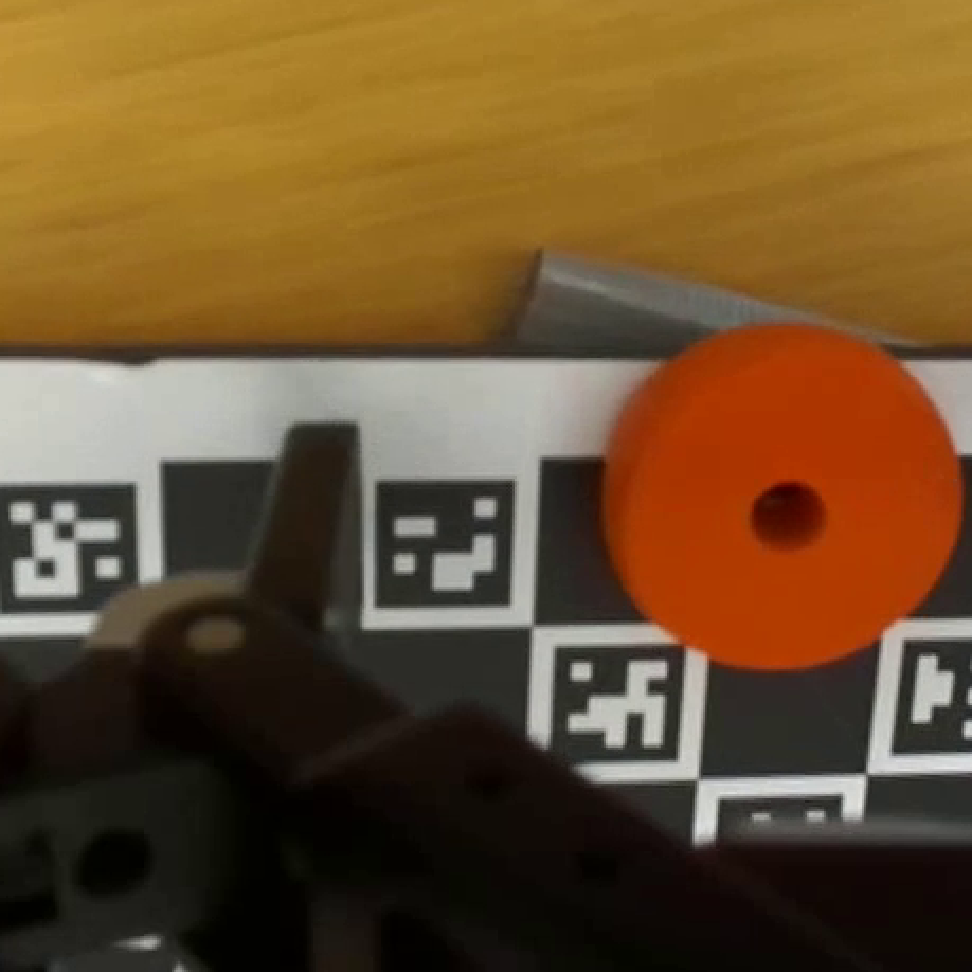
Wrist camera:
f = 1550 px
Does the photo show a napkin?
No
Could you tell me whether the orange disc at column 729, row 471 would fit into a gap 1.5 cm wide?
No
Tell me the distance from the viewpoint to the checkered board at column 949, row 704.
18.1 cm from the camera.
